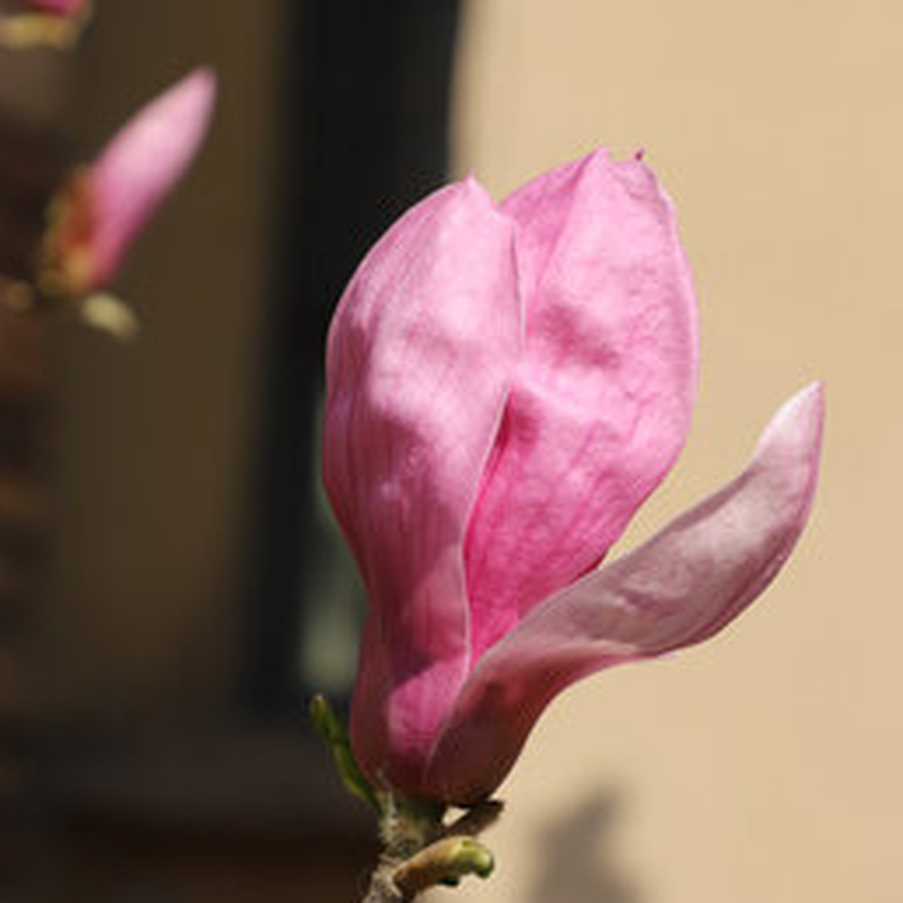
* **the pink petal seen at (414, 449) span:** 8.0cm
